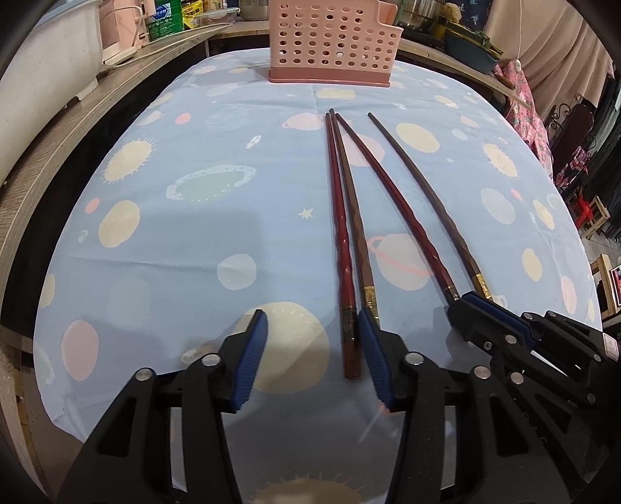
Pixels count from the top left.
The depth at the spot at 196,194 is 16.4 cm.
The distance from the spot at 365,326 to the spot at 482,204 is 17.6 cm.
The straight-line distance between the spot at 478,172 and the spot at 119,299 is 34.7 cm.
Comparing the spot at 365,326 with the spot at 483,379, the object at greater depth is the spot at 365,326.
From where the picture was taken, the spot at 363,254 is about 14.6 cm away.
